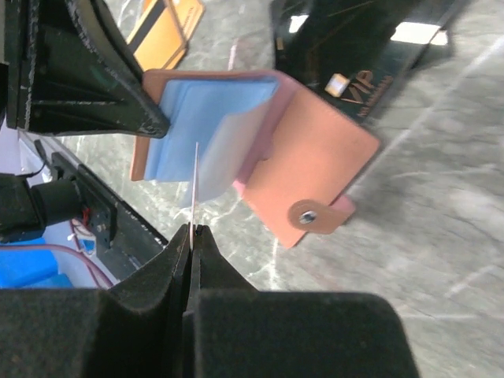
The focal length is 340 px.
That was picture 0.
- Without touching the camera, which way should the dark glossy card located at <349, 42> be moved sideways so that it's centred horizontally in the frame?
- Left.
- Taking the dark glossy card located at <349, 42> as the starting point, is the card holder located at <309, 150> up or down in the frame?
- Down.
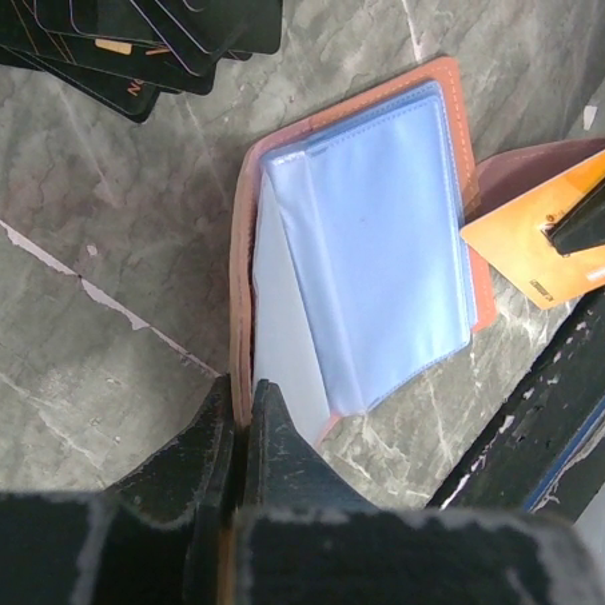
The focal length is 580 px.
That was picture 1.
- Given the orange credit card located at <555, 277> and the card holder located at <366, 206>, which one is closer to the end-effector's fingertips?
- The card holder.
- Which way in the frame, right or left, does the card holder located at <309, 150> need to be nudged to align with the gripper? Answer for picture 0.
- Left.
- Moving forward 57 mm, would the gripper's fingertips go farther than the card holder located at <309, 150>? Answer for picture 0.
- No.
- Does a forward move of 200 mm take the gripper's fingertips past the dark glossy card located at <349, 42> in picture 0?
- Yes.
